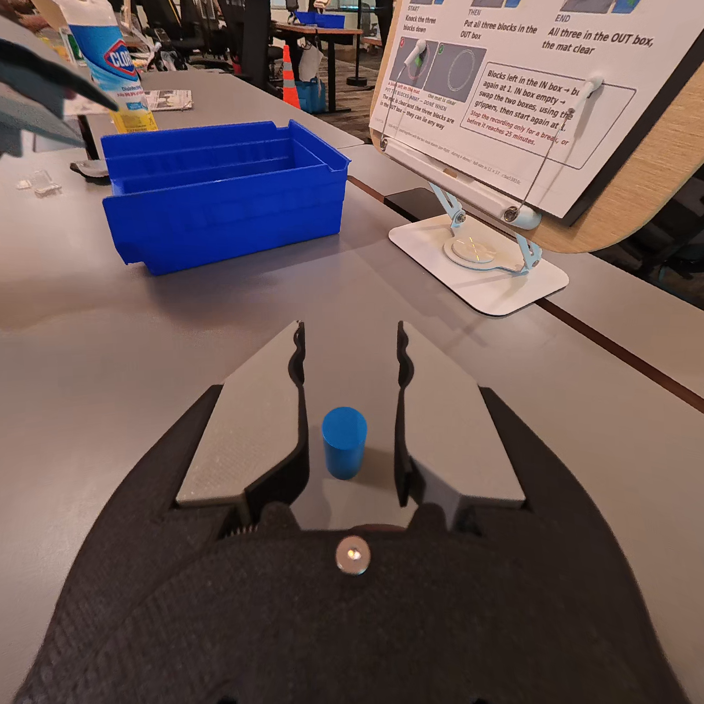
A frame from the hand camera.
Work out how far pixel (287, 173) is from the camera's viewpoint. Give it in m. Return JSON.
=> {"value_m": 0.35}
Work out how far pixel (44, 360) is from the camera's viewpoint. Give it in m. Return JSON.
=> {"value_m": 0.29}
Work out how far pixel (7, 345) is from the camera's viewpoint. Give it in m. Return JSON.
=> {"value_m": 0.30}
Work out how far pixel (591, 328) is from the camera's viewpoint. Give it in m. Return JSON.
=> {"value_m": 0.34}
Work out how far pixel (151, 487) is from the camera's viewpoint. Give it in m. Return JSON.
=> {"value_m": 0.06}
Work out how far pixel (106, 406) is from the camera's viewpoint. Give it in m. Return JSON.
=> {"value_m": 0.26}
